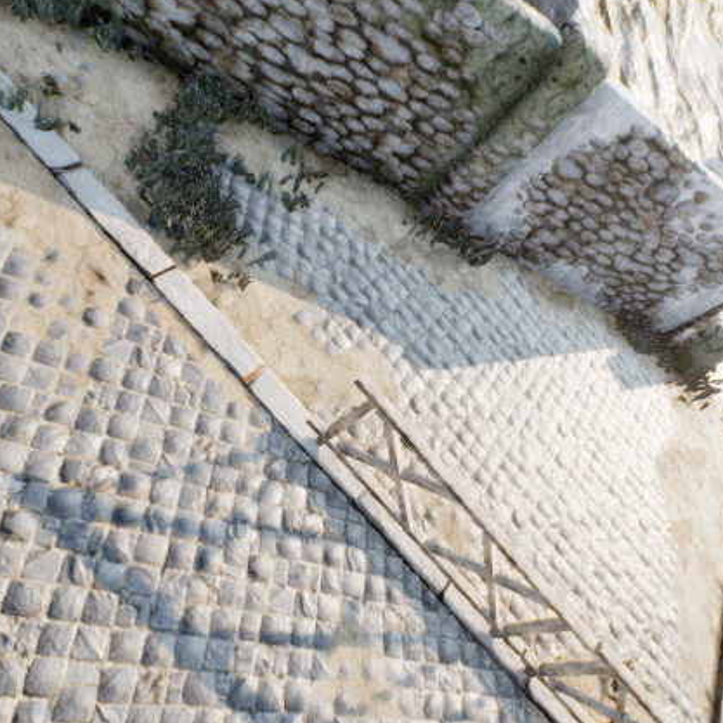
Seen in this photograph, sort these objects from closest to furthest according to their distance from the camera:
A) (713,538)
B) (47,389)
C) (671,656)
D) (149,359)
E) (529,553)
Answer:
1. (47,389)
2. (149,359)
3. (529,553)
4. (671,656)
5. (713,538)

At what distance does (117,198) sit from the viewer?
20.1ft

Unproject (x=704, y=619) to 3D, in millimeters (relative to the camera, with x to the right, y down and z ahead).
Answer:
(5303, 4006, 8315)

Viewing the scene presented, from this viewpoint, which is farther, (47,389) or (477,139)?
(477,139)

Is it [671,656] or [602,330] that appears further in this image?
[602,330]

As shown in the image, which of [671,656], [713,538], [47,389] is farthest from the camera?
[713,538]

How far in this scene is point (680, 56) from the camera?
13161 millimetres

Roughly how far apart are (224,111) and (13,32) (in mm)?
2395

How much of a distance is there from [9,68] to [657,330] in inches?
452

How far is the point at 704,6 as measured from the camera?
16.9 m

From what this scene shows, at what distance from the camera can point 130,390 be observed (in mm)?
5230

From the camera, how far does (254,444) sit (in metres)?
5.65

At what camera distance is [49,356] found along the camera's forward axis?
4989mm

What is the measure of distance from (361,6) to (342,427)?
4998mm

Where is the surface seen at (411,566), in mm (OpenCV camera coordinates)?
(545, 2225, 5909)

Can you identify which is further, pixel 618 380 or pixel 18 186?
pixel 618 380

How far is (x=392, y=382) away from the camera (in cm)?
706

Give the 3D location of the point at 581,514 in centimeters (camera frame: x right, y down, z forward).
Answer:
(319, 222, 788)

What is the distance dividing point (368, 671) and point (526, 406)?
456 cm

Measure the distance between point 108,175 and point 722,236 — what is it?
9361 mm

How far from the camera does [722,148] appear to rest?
1359 cm

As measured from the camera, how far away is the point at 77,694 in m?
3.98

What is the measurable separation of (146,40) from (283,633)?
7163mm
